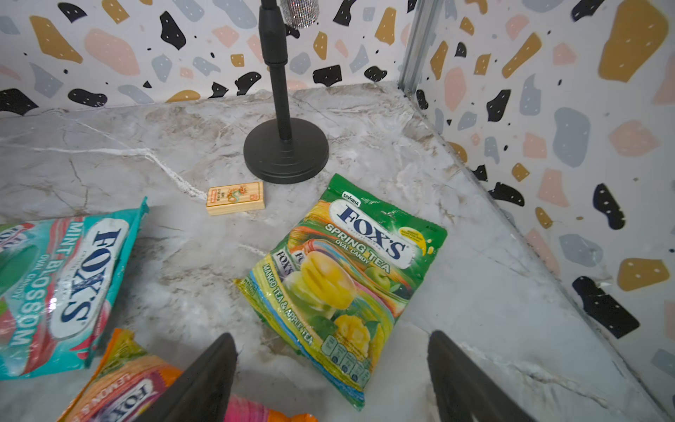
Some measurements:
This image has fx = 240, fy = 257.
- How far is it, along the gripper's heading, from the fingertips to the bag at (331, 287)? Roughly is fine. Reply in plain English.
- 0.08 m along the approach axis.
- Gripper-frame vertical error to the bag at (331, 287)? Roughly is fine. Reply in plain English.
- Move the gripper 0.05 m down.
